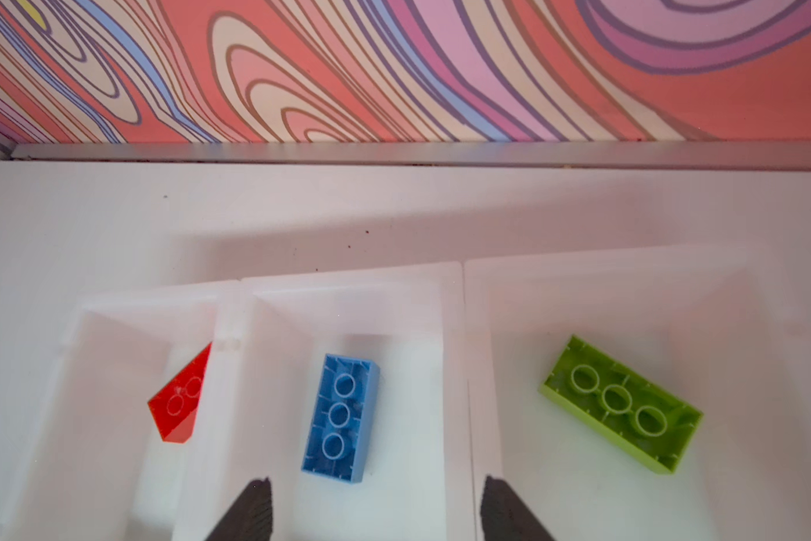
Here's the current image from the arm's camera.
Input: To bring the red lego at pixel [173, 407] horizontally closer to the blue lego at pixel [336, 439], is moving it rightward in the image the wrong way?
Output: no
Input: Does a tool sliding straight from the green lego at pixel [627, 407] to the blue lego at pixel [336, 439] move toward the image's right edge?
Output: no
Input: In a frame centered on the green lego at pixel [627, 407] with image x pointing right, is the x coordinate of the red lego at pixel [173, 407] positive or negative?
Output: negative
